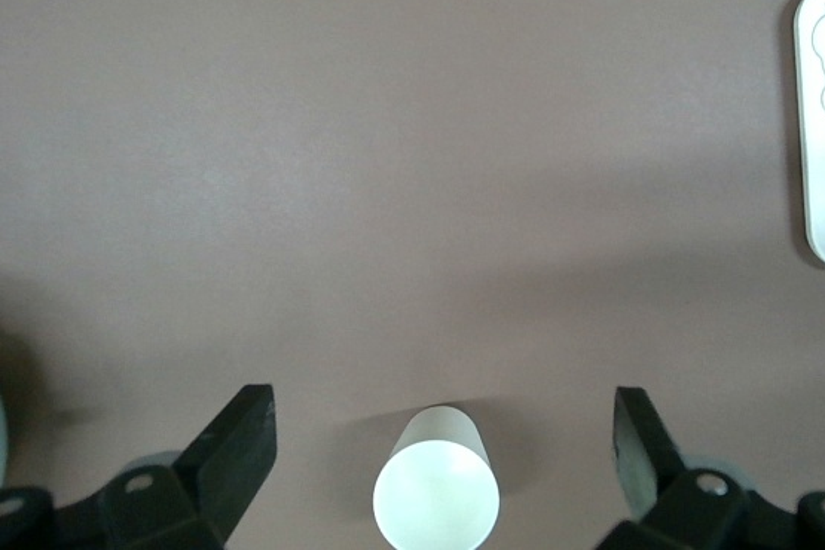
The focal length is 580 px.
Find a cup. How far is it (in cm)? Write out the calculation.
Position in the image: (437, 489)
Edge pixels: (378, 477), (494, 477)
Apparent size = 494 - 378 = 116 px
Physical size ≈ 7.0 cm
Depth = focal length · physical size / apparent size = 580 · 7.0 / 116 = 35.0 cm
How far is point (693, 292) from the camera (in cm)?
44.3
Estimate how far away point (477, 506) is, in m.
0.35
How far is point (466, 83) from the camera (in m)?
0.42
